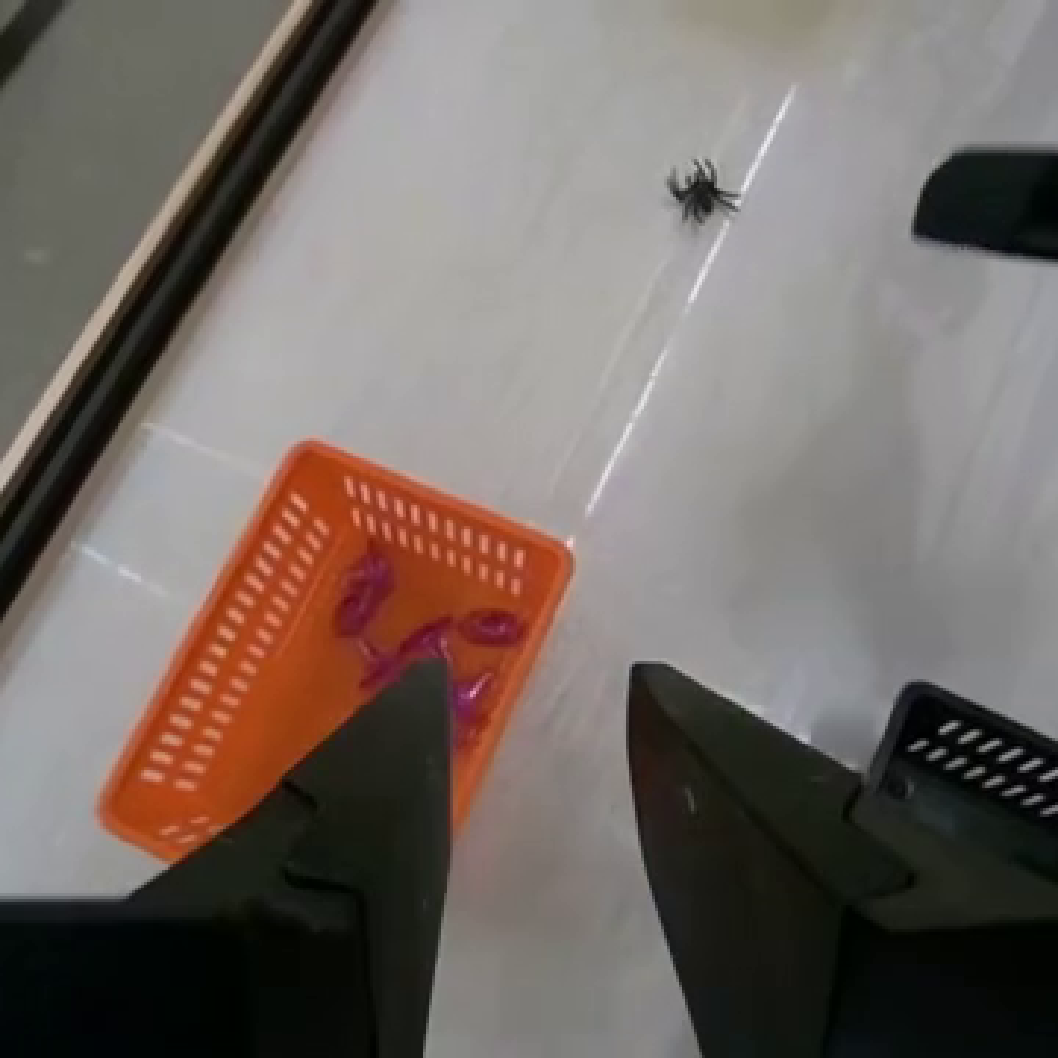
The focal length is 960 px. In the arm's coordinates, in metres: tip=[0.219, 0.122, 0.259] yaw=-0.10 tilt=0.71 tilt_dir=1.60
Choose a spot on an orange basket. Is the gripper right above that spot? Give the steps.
Orange basket: pixel (277, 653)
Going straight down, the gripper lands at: (560, 838)
Offset right in the picture ≈ -0.110 m
Offset up in the picture ≈ 0.070 m
Picture right, in the arm's axes = (cos(yaw), sin(yaw)) = (cos(-0.10), sin(-0.10)) = (0.995, -0.100)
Picture up, in the arm's axes = (-sin(yaw), cos(yaw)) = (0.100, 0.995)
Move = offset right × picture right + offset up × picture up = -0.110 × (0.995, -0.100) + 0.070 × (0.100, 0.995) = (-0.102, 0.081) m
Target = tip + move = (0.219, 0.122) + (-0.102, 0.081) = (0.117, 0.203) m
Length of the move = √((-0.102)² + 0.081²) = 0.130 m
Lined up (within 0.02 m)? 0.130 ≥ 0.02, so no
